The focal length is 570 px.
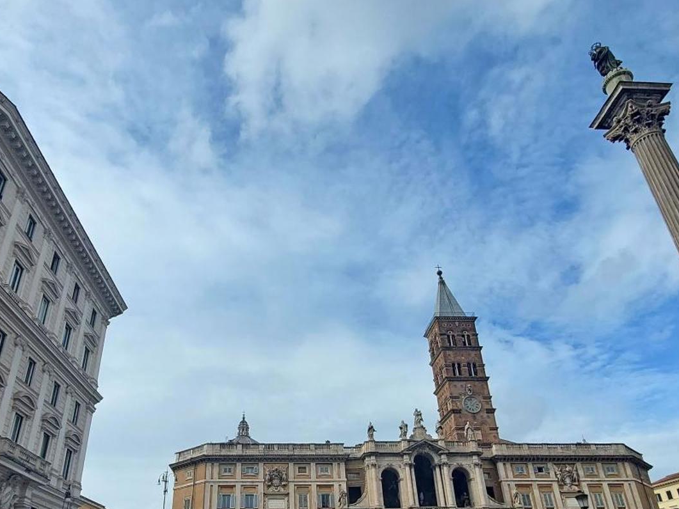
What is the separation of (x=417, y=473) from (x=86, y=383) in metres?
41.4

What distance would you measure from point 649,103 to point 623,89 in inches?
50.2

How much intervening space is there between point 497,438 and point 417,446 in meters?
15.2

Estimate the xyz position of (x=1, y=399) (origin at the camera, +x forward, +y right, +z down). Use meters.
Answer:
(23.57, -14.94, 6.41)

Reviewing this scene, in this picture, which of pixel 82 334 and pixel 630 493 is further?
pixel 630 493

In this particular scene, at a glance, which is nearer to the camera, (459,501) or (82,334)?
(82,334)

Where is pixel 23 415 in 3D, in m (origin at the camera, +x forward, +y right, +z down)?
(25.76, -15.26, 7.80)

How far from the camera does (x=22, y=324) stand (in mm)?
25589

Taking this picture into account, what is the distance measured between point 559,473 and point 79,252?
187 feet

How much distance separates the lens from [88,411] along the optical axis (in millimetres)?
34241

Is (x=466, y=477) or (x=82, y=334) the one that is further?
(x=466, y=477)

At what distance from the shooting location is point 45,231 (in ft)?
96.7

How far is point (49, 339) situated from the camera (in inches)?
1109

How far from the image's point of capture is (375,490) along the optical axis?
60.1m

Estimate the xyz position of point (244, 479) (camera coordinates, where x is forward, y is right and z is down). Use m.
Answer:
(59.73, -10.47, 24.55)

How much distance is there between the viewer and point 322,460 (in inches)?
2444

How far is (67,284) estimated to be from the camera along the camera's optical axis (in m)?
31.9

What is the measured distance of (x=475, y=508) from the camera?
5997 centimetres

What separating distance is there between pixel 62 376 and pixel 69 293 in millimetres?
4918

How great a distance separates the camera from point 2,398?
77.6 ft

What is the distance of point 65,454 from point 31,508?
5.06m
